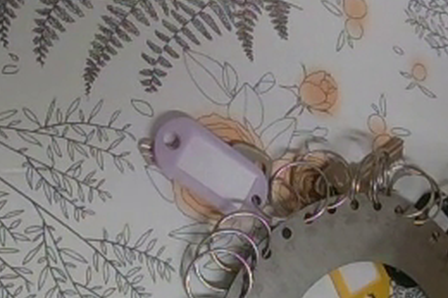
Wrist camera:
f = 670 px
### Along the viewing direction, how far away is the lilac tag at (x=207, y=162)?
9 in

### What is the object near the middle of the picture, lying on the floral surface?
A key tag with a blank label

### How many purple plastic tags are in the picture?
There is one purple plastic tag.

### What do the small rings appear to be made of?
Shiny metal

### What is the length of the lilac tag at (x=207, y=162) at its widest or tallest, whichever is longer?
2 in

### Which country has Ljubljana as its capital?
Ljubljana is the capital of Slovenia.

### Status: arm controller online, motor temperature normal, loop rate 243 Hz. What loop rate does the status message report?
The reported loop rate is 243 Hz.

